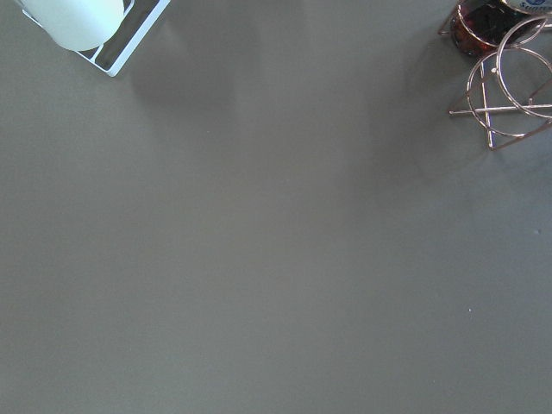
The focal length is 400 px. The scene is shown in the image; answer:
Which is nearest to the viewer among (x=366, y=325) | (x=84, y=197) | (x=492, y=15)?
(x=492, y=15)

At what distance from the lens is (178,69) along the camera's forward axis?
45.3cm

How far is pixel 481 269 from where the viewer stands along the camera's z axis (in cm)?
41.9

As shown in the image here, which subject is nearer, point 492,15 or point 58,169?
point 492,15

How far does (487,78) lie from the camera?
42.8 centimetres

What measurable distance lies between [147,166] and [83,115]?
0.320 ft

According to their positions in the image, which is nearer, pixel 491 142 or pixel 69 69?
pixel 491 142

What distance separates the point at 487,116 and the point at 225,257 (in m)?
0.320

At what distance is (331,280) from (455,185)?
0.167 m

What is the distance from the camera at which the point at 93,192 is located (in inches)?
17.65

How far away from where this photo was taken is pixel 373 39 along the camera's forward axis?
1.452ft

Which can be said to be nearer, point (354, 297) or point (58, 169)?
point (354, 297)

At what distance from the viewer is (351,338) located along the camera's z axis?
42.2cm

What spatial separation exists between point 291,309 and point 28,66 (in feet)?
1.343

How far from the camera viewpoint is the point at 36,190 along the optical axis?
1.484ft

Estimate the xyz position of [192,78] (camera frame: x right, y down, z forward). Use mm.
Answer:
(-94, -148, 451)

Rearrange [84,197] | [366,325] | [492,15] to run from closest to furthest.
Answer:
1. [492,15]
2. [366,325]
3. [84,197]

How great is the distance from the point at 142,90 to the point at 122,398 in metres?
0.339

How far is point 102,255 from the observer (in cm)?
44.3

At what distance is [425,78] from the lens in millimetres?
437

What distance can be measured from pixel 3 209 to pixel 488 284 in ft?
1.765

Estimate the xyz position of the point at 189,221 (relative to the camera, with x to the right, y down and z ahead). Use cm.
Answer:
(-9.5, 1.3, 44.0)

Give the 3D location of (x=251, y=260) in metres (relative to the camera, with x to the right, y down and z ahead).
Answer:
(-0.027, 0.055, 0.433)
